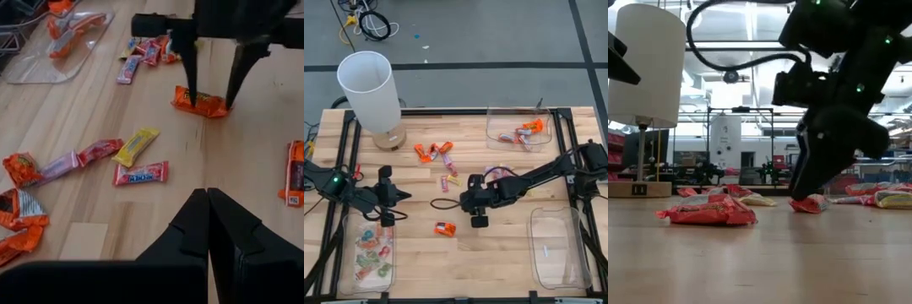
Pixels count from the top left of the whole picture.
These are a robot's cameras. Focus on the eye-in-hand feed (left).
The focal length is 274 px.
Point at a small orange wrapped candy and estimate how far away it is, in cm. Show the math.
Pixel: (200, 102)
Endpoints: (174, 96), (228, 111)
Size in the image = √((228 − 174)² + (111 − 96)²) = 56 px
Actual size ≈ 7.2 cm
Depth = focal length × actual size ÷ size in the image = 274 × 7.2 ÷ 56 = 35.2 cm
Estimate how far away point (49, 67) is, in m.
0.48
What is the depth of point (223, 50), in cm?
41.7
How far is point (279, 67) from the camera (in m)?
0.37
